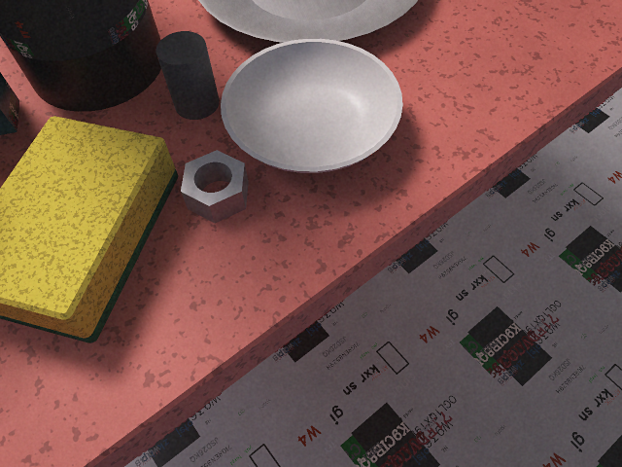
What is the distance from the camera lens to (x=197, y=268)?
273 mm

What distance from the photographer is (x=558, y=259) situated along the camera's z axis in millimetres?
1021

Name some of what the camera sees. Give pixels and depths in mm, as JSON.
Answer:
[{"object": "sponge", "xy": [78, 224], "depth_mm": 250}, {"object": "bowl", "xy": [311, 105], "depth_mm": 324}]

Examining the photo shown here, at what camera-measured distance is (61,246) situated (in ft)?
0.801

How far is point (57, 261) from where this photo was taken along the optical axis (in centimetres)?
24.0

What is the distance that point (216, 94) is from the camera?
32.5cm

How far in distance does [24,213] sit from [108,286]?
5.3 centimetres

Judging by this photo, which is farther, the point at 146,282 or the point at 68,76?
the point at 68,76

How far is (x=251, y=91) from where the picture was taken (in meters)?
0.320

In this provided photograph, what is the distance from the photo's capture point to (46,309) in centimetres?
22.8

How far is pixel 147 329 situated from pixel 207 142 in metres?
0.118

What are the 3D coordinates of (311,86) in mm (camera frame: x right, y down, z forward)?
(0, -92, 332)

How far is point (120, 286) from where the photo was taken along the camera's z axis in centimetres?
26.5

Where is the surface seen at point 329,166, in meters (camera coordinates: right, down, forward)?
(0.010, -0.034, 0.275)

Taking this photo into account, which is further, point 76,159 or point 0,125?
point 0,125

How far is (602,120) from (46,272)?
126.5cm

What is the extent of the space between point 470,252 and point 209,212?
0.839 meters

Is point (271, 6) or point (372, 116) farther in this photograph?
point (271, 6)
